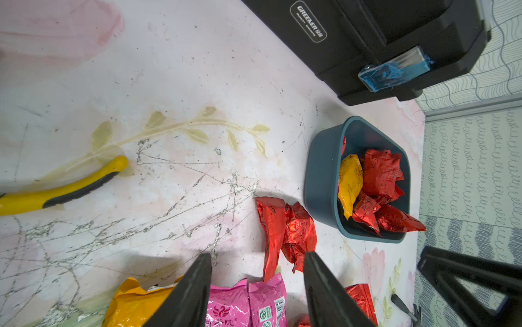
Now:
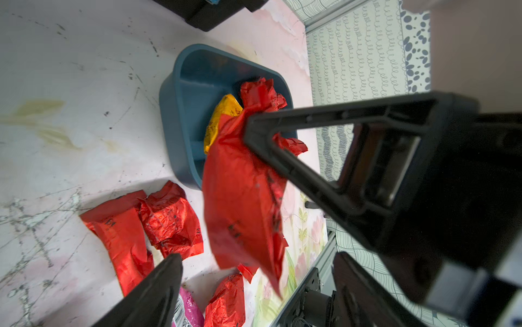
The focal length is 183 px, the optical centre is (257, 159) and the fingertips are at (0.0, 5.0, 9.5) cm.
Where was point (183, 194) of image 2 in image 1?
[309, 216]
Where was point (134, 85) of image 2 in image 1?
[300, 129]
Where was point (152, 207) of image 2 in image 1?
[294, 214]
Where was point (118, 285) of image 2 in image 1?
[254, 258]
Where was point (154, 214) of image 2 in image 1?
[295, 219]
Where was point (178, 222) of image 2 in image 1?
[303, 236]
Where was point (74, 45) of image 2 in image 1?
[283, 99]
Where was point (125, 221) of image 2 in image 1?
[279, 214]
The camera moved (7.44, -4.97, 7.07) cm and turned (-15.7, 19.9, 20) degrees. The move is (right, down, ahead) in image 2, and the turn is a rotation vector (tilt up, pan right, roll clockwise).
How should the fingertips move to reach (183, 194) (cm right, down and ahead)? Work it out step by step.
In image 1: (309, 216)
Lens distortion: small
Without the rotation = (309, 216) rotated by (15.7, -19.9, -20) degrees = (251, 155)
Disparity in x = 251 - 183 = 68 px
Pixels from centre = 251 - 257 = -6 px
Depth = (focal length × move right - pixels from centre × move ahead) / disparity = (183 × 7.44 - (-6) × 7.07) / 68 = (1361.52 - (-42.42)) / 68 = 1403.94 / 68 = 20.6 cm
Right of the camera ≈ -8.3 cm
Down from the camera ≈ 3.7 cm
Offset = (right, down, depth) - fingertips = (-8.3, 3.7, 20.6) - (0.0, 5.0, 9.5) = (-8.3, -1.3, 11.1) cm
Between the fingers? no
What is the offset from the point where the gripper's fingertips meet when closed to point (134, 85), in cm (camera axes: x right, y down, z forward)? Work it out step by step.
In image 1: (300, 129)
Lens distortion: small
Without the rotation = (300, 129) rotated by (15.7, -19.9, -20) degrees = (214, 72)
Disparity in x = 214 - 134 = 80 px
Pixels from centre = 214 - 257 = -43 px
Depth = (focal length × move right - pixels from centre × move ahead) / disparity = (183 × 7.44 - (-43) × 7.07) / 80 = (1361.52 - (-304.01)) / 80 = 1665.53 / 80 = 20.8 cm
Right of the camera ≈ -14.0 cm
Down from the camera ≈ -7.9 cm
Offset = (right, down, depth) - fingertips = (-14.0, -7.9, 20.8) - (0.0, 5.0, 9.5) = (-14.0, -12.9, 11.3) cm
Between the fingers? no
